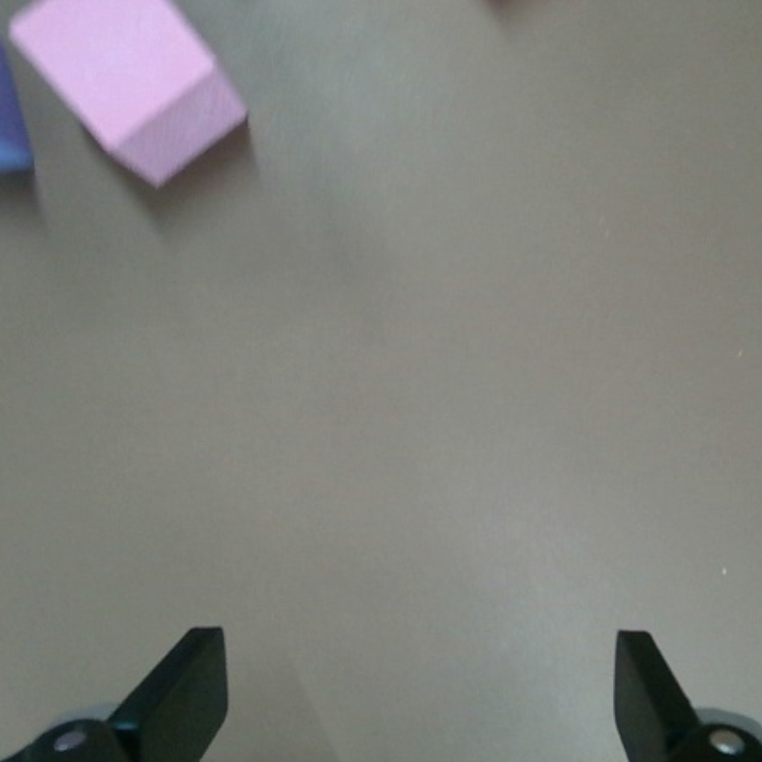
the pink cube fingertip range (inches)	10.8
